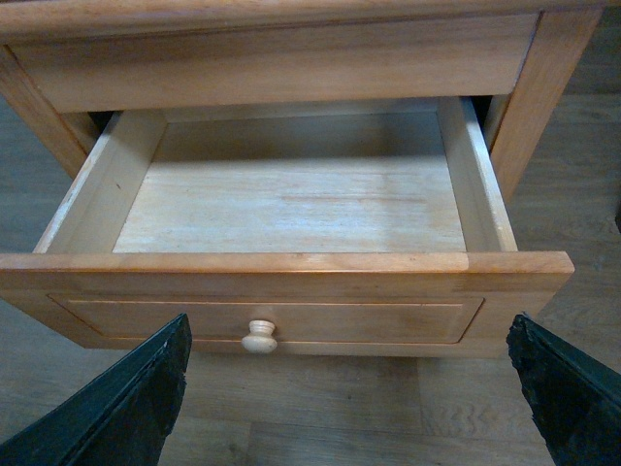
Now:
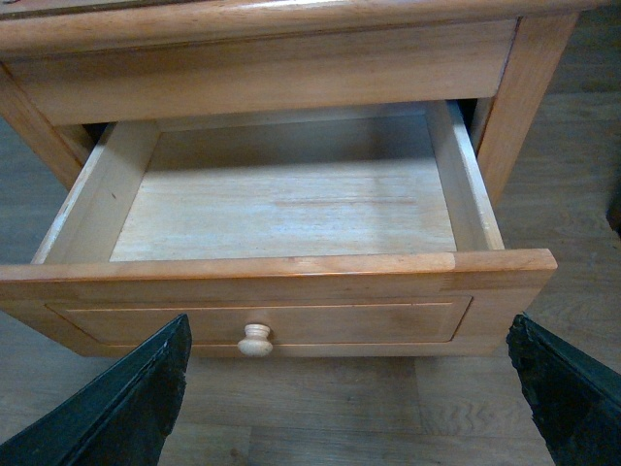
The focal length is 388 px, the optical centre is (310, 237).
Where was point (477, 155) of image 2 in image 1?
[491, 154]
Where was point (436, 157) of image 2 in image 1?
[447, 155]
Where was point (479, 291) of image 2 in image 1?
[492, 293]
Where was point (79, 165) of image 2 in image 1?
[84, 154]
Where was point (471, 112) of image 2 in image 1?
[485, 109]
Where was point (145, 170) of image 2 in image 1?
[150, 160]
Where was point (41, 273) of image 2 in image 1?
[43, 262]
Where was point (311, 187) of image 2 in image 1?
[319, 183]
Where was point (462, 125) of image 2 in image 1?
[475, 123]
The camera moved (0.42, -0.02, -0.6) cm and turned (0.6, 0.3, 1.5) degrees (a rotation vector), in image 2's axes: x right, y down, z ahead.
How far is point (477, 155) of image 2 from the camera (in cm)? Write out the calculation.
Match in image 1: (491, 154)
Lens distortion: small
Corrected for the turn = (491, 154) rotated by (-0.6, -0.3, -1.5) degrees = (486, 154)
Parallax in x = 486 - 477 = 9 px, too small to triangulate
Estimated depth ~ 34.7 cm
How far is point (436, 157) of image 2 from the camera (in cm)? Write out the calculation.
Match in image 1: (447, 155)
Lens distortion: small
Corrected for the turn = (447, 155) rotated by (-0.6, -0.3, -1.5) degrees = (442, 156)
Parallax in x = 442 - 436 = 6 px, too small to triangulate
Estimated depth ~ 40.1 cm
